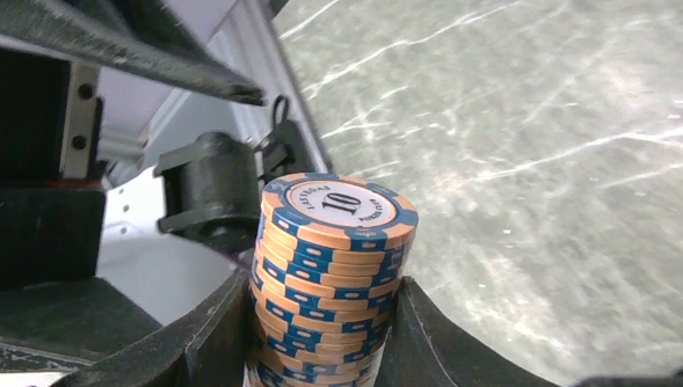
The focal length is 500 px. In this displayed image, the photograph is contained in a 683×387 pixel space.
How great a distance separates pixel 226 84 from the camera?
13.5cm

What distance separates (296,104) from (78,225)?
13.96 inches

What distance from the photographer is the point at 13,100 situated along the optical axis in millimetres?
175

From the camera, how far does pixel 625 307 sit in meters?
0.31

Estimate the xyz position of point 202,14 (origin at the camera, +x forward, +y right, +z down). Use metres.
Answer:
(0.629, -0.171, -0.220)

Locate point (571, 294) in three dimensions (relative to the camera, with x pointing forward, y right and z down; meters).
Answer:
(0.331, 0.153, 0.068)

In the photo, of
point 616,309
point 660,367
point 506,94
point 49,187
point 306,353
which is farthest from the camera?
point 506,94

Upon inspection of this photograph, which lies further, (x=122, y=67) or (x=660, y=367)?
(x=660, y=367)

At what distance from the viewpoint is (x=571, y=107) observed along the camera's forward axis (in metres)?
0.35

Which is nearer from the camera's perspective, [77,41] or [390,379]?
[77,41]

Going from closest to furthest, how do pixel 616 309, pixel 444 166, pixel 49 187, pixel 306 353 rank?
pixel 306 353 → pixel 49 187 → pixel 616 309 → pixel 444 166

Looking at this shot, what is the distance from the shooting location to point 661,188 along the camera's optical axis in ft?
1.01

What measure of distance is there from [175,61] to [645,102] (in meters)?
0.30

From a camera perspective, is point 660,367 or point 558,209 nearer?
point 660,367

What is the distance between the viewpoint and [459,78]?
0.41 meters

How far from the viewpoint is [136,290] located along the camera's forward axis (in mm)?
707

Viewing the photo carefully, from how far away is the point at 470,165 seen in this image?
0.39 meters

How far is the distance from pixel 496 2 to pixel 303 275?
0.35m

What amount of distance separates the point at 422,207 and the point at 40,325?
0.31 m

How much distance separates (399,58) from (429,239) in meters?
0.17

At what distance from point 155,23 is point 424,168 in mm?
286

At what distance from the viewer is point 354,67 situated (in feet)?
1.61

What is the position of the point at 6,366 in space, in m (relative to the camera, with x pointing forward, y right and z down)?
(0.150, -0.103, 0.053)
